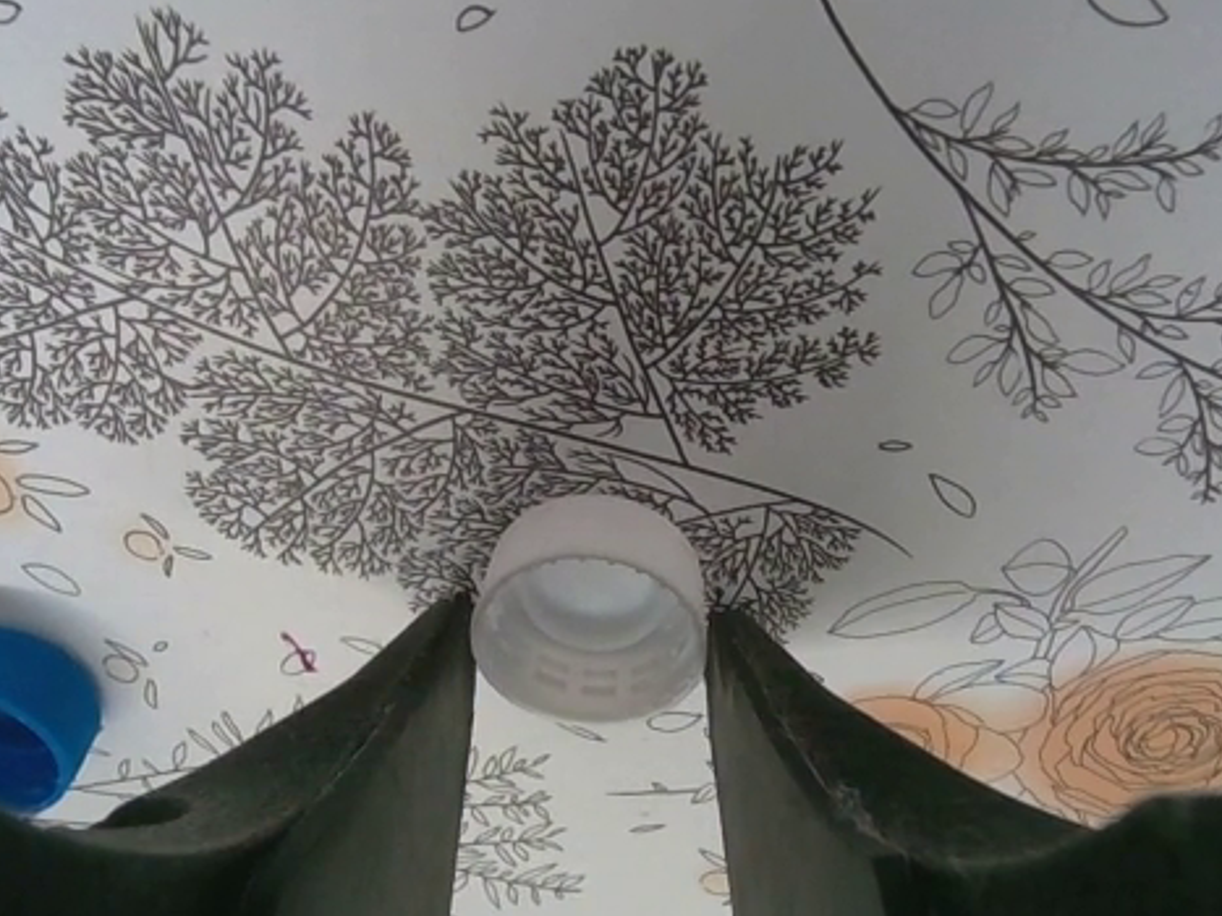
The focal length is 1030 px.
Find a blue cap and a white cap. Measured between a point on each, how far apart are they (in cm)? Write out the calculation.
Blue cap: at (1, 700), depth ≈ 15.2 cm
White cap: at (587, 629), depth ≈ 14.9 cm
Difference across the image ≈ 8.8 cm
Depth difference = 15.2 − 14.9 = 0.3 cm
Distance = √(difference across the image² + depth difference²) = √(8.8² + 0.3²) = 8.8 cm
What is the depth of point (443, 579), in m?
0.149
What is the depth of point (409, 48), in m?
0.106
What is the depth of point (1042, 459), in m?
0.129
